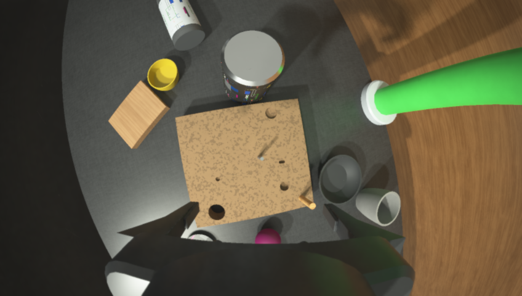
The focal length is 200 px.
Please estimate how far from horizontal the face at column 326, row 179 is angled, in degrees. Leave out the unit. 0
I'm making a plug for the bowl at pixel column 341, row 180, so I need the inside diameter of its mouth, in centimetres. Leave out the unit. 8.1
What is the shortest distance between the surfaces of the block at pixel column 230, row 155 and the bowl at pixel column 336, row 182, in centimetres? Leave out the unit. 1.6
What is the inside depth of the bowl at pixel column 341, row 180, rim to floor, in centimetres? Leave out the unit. 2.3
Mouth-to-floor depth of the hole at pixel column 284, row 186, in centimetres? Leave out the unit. 0.9
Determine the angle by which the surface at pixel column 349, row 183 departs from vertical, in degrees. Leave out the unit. 42
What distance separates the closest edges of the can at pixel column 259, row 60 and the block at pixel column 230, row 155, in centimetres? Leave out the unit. 0.5
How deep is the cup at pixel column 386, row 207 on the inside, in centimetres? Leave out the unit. 6.7
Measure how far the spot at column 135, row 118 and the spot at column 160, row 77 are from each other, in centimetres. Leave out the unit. 7.8
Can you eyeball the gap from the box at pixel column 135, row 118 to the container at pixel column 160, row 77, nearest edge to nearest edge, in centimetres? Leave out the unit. 0.6
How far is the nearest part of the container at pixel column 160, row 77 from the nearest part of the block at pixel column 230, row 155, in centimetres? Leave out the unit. 5.2
